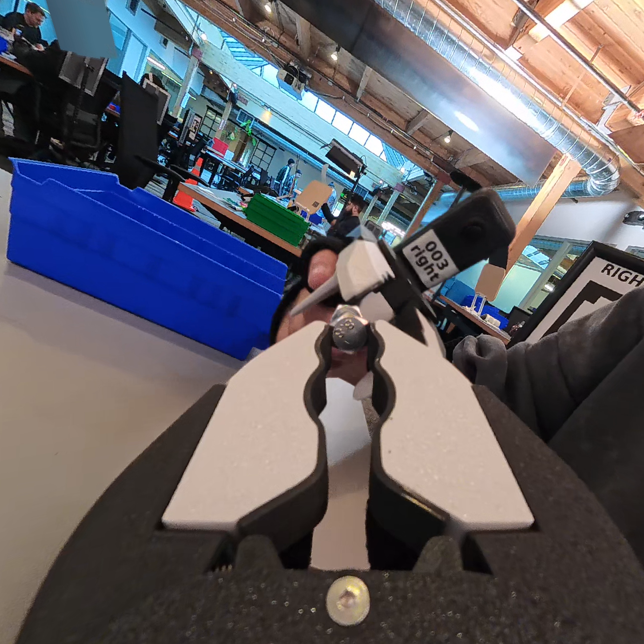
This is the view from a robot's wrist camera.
Roughly how far is the silver bolt at pixel <344, 336> from the blue bin at pixel <135, 248> in the actual scene? From the silver bolt at pixel <344, 336> to the blue bin at pixel <135, 248> it is 354 mm.
How far does the camera sit from the dark sleeve at pixel <619, 387>? The estimated depth of the dark sleeve at pixel <619, 387> from the camera is 340 mm.
In this picture, how far from the camera is the blue bin at pixel <135, 248>? Looking through the camera, the blue bin at pixel <135, 248> is about 409 mm away.
quick check: the grey table at pixel <19, 387> or the silver bolt at pixel <344, 336> closer to cam? Depth-wise, of the grey table at pixel <19, 387> and the silver bolt at pixel <344, 336>, the nearer is the silver bolt.
distance camera the surface at <337, 459> The surface at <337, 459> is at a depth of 364 mm.
Depth of the surface at <245, 600> from the viewer? The camera sees the surface at <245, 600> at a depth of 47 mm.
does the surface at <221, 195> exceed 1300 mm in distance from the camera Yes
